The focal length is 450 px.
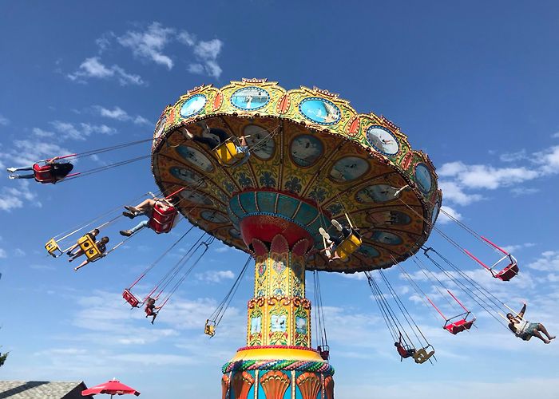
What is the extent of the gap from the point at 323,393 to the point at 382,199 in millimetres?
5857

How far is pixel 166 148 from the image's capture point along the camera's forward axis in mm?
13438

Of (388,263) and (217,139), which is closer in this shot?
(217,139)

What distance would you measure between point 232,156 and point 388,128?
4270mm

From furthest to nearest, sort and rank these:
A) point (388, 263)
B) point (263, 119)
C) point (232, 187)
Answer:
point (388, 263), point (232, 187), point (263, 119)

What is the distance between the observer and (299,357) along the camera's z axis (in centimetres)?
1234

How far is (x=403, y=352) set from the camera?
15258 mm

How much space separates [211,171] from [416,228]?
6.98 meters

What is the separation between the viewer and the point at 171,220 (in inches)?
501

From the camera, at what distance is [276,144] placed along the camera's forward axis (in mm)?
12258

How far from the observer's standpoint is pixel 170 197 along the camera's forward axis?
13898 mm

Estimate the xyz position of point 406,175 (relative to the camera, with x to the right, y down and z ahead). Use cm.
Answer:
(339, -65, 1196)

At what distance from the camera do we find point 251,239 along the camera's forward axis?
14.2 metres

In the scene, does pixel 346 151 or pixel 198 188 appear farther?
pixel 198 188

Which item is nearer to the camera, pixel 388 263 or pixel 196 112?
pixel 196 112

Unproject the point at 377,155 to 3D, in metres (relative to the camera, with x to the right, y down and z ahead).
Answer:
(2.48, -1.12, 11.38)

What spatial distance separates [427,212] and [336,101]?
4.47m

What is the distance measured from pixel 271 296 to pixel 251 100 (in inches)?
225

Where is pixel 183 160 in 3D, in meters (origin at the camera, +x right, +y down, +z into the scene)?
(-2.99, -1.20, 13.95)

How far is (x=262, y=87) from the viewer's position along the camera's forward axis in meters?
11.6

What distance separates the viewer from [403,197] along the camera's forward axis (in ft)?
43.7

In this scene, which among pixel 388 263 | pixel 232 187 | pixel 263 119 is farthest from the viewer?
pixel 388 263

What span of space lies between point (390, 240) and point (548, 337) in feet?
19.2
